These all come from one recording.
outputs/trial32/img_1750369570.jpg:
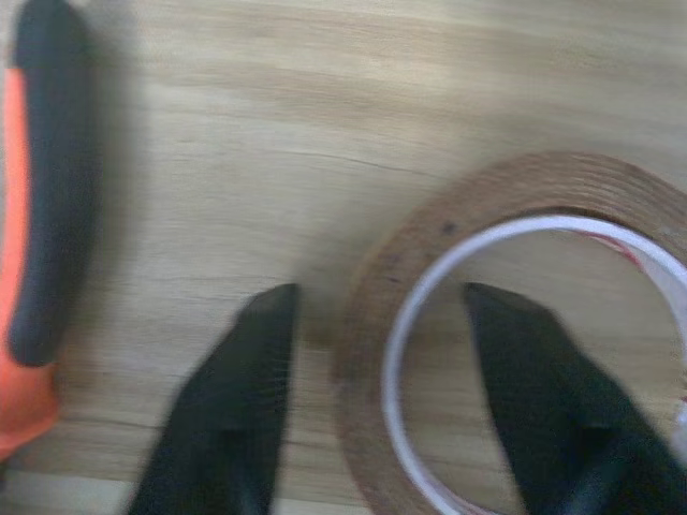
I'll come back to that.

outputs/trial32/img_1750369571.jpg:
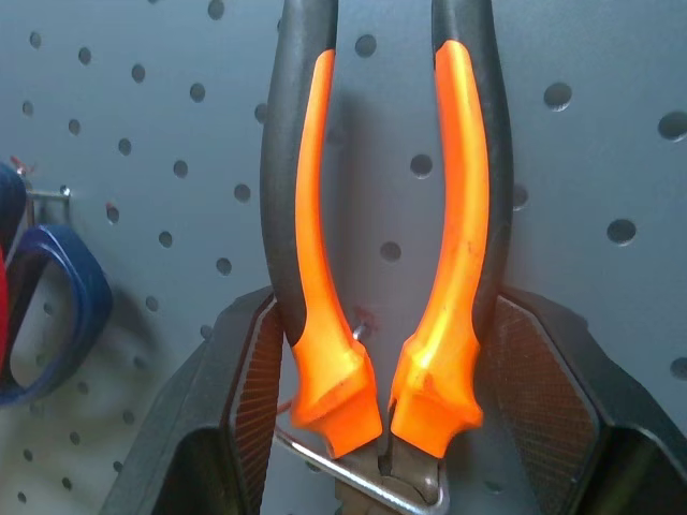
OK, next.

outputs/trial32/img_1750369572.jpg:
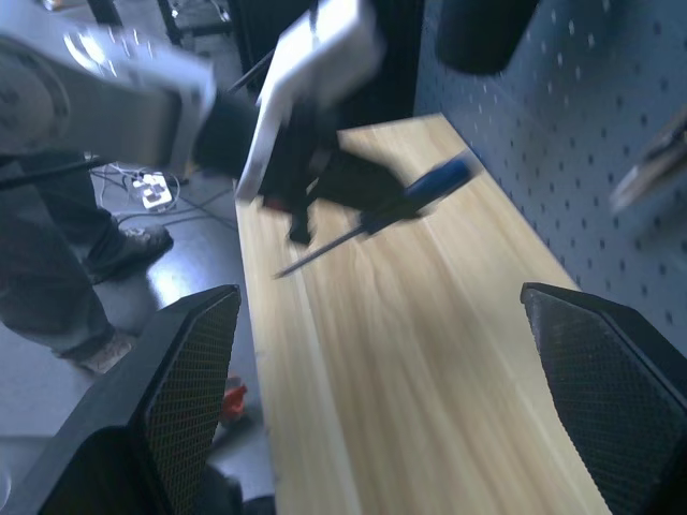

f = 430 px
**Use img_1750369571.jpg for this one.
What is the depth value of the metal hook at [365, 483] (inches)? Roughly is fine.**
Approx. 4 inches

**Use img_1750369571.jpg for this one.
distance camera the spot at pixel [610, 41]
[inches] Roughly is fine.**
Approx. 4 inches

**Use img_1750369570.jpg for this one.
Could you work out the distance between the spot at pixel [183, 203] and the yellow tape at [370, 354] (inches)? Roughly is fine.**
Approx. 2 inches

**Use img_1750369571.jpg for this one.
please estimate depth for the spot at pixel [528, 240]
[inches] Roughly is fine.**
Approx. 4 inches

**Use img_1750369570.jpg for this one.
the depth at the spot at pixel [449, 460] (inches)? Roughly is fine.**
Approx. 4 inches

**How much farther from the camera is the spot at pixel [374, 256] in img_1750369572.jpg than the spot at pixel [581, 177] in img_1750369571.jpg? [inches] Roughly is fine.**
13 inches

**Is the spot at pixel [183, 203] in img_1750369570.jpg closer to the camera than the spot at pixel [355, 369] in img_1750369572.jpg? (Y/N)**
Y

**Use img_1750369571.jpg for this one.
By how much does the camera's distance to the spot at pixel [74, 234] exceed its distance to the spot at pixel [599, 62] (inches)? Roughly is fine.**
Approx. 2 inches

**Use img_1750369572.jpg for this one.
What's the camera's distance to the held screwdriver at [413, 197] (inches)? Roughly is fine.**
Approx. 10 inches

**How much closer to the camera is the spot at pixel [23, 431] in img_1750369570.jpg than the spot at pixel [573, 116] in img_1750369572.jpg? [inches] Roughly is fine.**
10 inches

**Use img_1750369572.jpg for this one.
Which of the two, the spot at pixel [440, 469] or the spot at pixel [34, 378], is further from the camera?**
The spot at pixel [34, 378]

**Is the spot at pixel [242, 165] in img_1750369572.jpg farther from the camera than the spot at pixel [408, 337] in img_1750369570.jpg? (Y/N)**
Y

